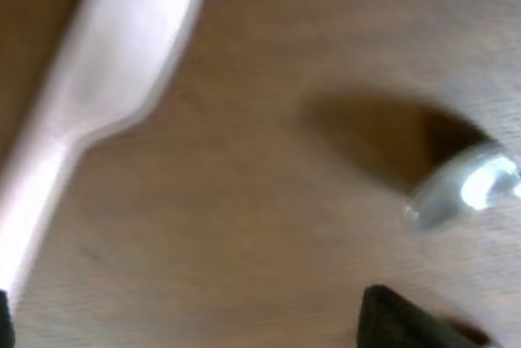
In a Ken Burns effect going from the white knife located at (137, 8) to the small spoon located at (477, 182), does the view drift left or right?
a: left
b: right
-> b
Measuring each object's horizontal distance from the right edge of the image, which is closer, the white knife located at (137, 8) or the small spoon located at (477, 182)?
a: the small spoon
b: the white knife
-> a
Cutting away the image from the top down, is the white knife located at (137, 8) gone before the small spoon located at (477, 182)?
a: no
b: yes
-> b
